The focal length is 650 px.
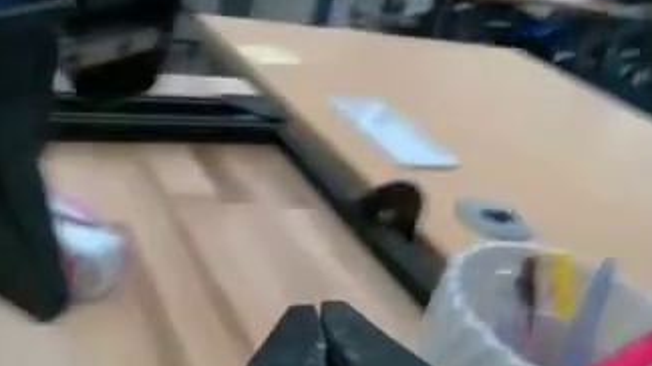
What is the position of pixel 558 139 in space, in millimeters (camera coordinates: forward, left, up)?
(973, -322, 58)

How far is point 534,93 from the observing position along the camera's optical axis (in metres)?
1.179

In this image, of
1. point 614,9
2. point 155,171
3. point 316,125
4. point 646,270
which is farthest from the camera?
point 614,9

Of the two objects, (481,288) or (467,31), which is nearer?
(481,288)

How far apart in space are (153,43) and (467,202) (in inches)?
19.81

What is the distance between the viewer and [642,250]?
2.279 feet

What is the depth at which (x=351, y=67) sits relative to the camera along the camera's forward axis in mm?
1043

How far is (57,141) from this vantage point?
57.7 cm

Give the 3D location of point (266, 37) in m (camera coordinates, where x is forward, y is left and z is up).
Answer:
(1.086, 0.100, 0.235)

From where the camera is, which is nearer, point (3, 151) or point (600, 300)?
point (3, 151)

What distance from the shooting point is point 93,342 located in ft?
1.199

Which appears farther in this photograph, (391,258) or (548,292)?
(391,258)

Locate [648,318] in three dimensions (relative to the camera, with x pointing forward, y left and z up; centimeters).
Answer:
(31.6, -14.7, -6.3)

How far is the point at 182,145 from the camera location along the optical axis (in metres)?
0.636

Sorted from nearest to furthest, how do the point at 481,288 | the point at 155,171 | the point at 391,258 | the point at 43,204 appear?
the point at 43,204, the point at 481,288, the point at 391,258, the point at 155,171

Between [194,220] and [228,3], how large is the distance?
7.042 ft

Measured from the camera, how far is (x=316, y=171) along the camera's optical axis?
2.037 ft

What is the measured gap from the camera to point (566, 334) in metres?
0.326

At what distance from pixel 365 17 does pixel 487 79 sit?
2.439 metres

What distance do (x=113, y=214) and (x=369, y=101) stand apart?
0.492 metres

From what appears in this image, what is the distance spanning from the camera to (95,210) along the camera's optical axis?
1.612ft

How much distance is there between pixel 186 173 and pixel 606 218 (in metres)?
0.460

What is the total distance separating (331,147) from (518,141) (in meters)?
0.313
